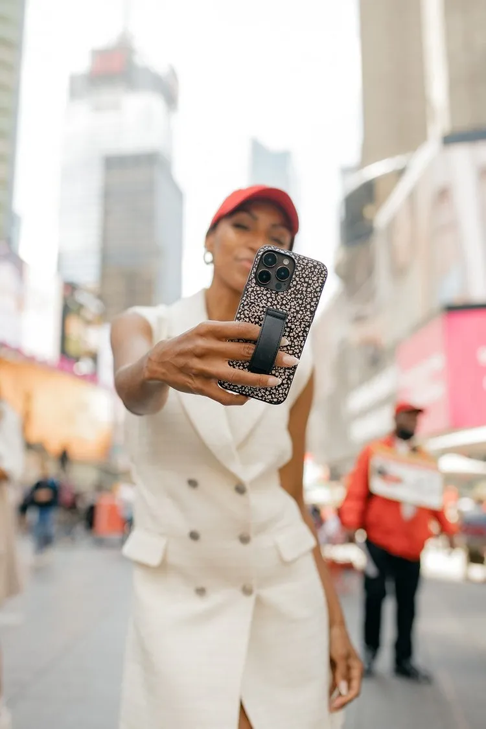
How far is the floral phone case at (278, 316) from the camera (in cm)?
98.5
